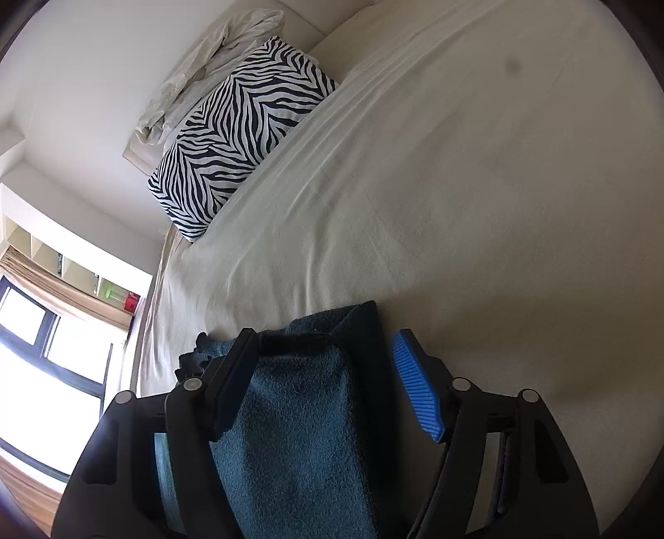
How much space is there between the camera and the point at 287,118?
0.480m

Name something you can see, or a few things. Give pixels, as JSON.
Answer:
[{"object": "window", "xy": [37, 365]}]

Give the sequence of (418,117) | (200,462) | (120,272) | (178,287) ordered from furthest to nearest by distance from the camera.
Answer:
(120,272) → (178,287) → (418,117) → (200,462)

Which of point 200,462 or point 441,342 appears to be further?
point 441,342

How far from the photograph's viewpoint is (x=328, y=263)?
210 mm

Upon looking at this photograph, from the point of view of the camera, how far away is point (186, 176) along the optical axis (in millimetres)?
578

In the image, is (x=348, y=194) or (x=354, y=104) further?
(x=354, y=104)

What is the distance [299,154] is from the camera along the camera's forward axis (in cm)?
37.1

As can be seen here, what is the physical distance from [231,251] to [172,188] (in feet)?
1.317

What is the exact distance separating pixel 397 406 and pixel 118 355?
2752 mm

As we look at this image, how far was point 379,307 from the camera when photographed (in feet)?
0.512

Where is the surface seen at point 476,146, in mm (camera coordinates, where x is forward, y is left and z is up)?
(147, -109, 86)

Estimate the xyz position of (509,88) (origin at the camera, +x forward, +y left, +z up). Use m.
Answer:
(0.133, -0.155, 0.149)

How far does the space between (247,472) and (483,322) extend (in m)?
0.197

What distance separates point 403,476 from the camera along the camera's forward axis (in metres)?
0.093

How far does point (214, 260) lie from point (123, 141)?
1.765 metres

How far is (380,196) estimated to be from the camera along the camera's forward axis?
200 mm

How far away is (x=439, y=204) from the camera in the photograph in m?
0.155
